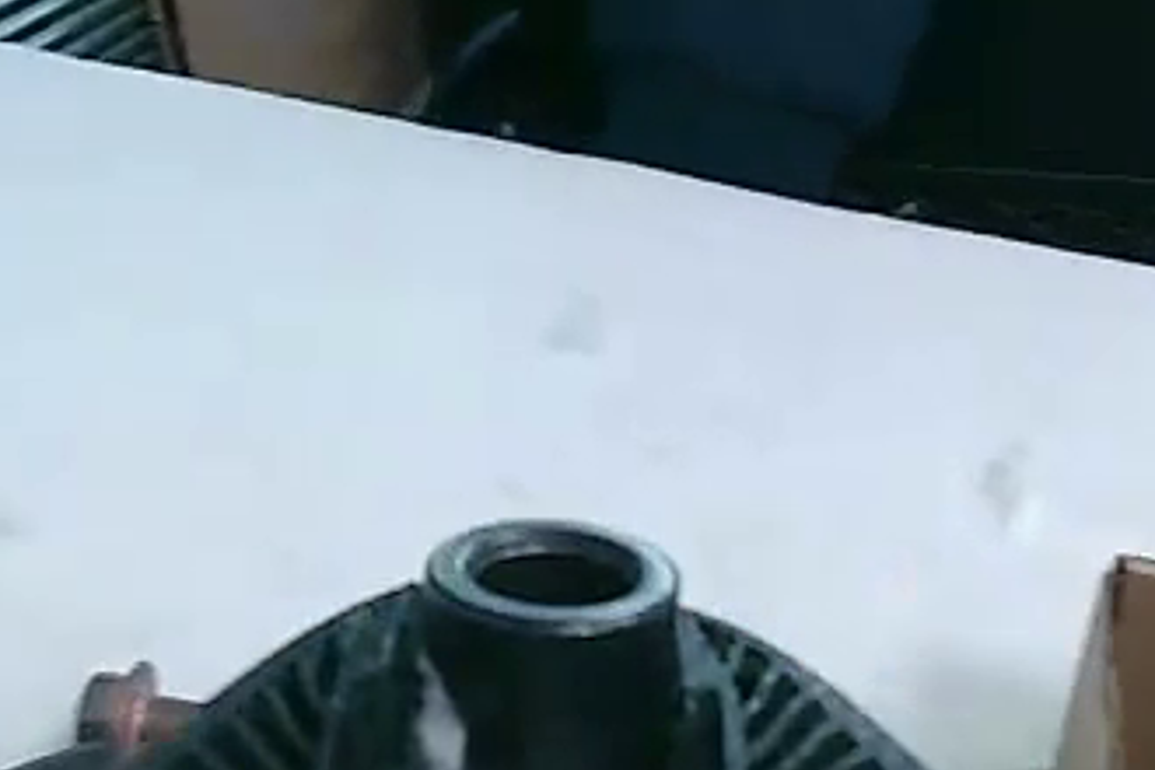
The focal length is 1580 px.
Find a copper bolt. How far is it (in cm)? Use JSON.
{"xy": [127, 712], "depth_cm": 26.6}
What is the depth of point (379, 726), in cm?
11.0
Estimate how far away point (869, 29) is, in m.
0.476
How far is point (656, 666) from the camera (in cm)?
10.9
